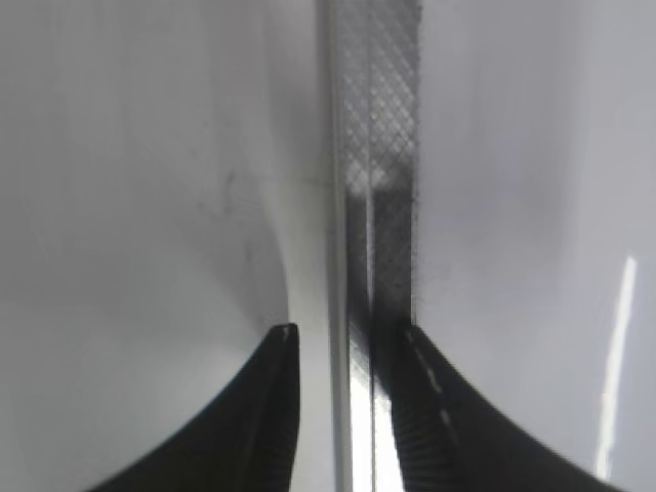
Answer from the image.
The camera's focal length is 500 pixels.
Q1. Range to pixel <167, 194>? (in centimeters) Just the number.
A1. 10.8

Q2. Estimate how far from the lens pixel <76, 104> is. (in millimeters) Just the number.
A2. 101

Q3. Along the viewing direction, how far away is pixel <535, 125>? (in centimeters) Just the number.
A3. 11.1

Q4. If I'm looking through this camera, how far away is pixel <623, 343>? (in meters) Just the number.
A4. 0.131

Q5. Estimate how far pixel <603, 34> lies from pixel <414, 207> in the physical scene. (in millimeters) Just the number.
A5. 52

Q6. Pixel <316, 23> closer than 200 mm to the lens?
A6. yes

